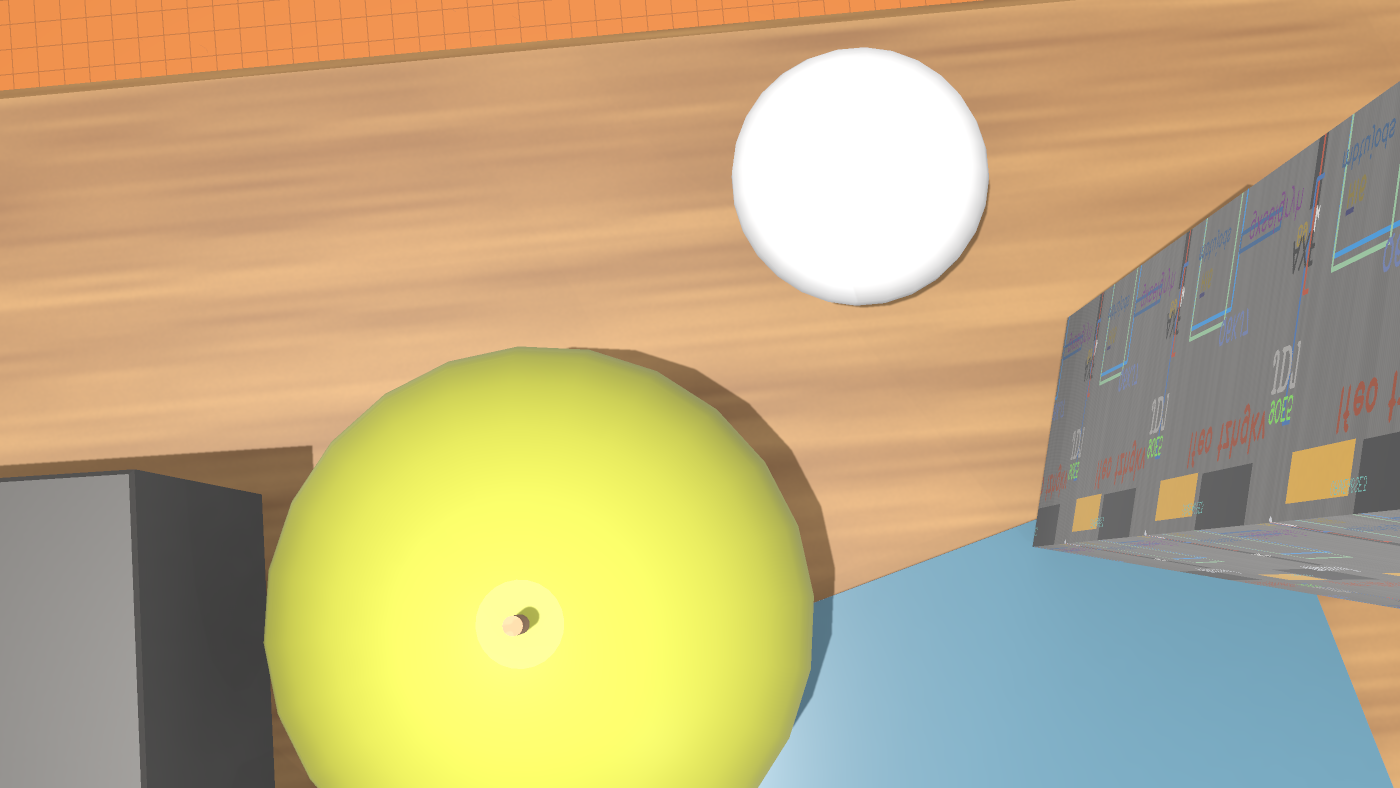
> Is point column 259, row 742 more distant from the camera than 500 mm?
no
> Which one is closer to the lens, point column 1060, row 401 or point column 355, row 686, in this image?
point column 355, row 686
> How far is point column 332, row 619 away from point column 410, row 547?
around 15 mm
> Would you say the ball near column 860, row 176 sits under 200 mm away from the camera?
no
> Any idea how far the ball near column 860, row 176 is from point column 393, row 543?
around 88 mm
